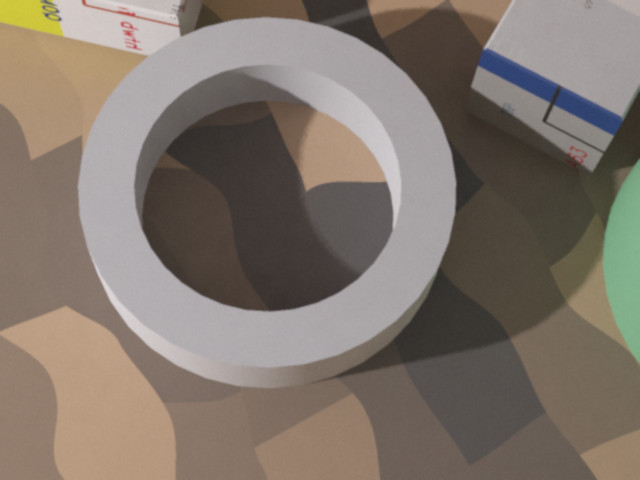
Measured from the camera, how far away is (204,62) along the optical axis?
1.251 feet

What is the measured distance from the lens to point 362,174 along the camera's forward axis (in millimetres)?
397

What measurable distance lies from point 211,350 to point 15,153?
0.095 meters

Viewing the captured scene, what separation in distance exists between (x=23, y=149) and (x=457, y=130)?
0.134m

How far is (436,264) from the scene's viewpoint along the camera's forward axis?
1.189ft

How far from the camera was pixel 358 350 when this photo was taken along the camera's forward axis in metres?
0.360

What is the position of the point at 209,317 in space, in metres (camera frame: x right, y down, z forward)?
(-0.030, 0.021, 0.355)

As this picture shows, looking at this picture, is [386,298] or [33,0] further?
[33,0]

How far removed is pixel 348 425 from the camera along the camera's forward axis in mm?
370

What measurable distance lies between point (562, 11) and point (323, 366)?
12.3cm

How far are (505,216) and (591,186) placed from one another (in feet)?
0.095

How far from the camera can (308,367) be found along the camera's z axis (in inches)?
14.02

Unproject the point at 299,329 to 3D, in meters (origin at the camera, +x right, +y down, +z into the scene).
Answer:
(-0.006, 0.024, 0.355)

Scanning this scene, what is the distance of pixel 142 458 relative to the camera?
0.365 m

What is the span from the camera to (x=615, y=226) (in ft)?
1.243

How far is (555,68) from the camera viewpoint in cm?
36.6

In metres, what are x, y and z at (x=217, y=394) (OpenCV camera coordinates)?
(-0.029, 0.044, 0.372)

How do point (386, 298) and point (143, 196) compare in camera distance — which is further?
point (143, 196)

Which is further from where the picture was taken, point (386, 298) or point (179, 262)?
point (179, 262)

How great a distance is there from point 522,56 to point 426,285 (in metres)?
0.071

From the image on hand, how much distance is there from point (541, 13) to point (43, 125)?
0.154 meters
